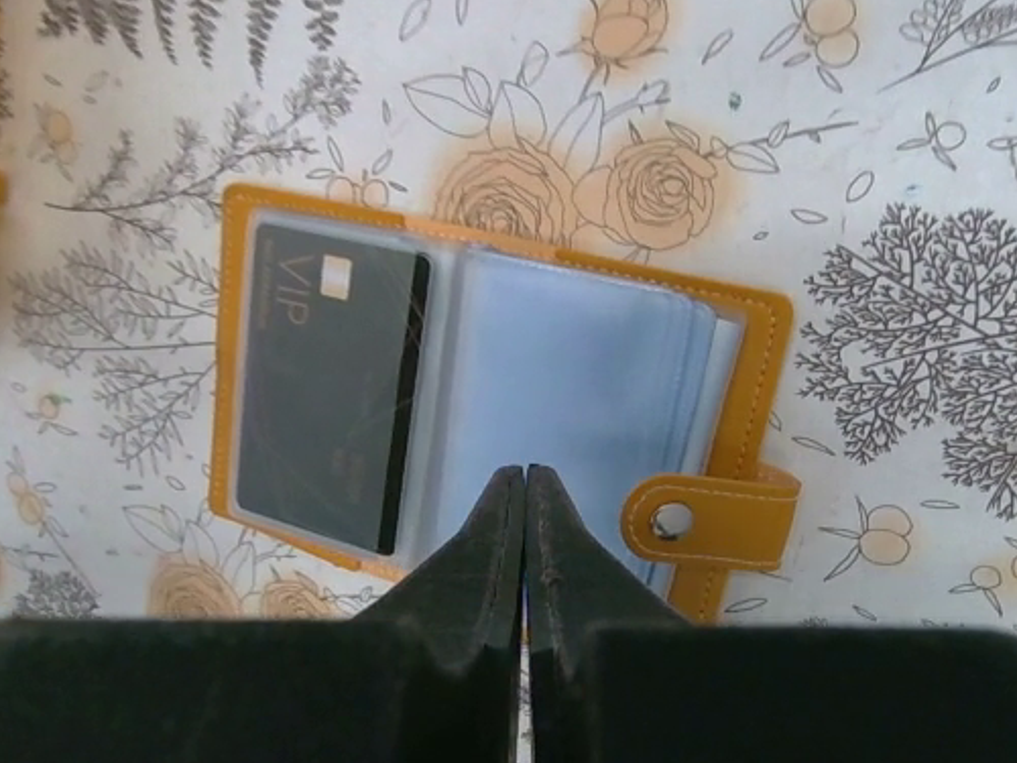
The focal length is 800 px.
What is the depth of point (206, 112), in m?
0.229
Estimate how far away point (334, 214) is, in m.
0.220
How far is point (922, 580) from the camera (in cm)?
18.6
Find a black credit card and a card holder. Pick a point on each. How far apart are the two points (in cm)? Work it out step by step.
Black credit card: pixel (336, 308), depth ≈ 21.7 cm
Card holder: pixel (403, 355), depth ≈ 21.2 cm
Offset across the image ≈ 2.3 cm
Depth offset = 21.7 − 21.2 = 0.5 cm
Straight-line distance = √(offset across the image² + depth offset²) = √(2.3² + 0.5²) = 2.4 cm
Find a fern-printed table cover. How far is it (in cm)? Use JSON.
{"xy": [887, 104], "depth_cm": 17.0}
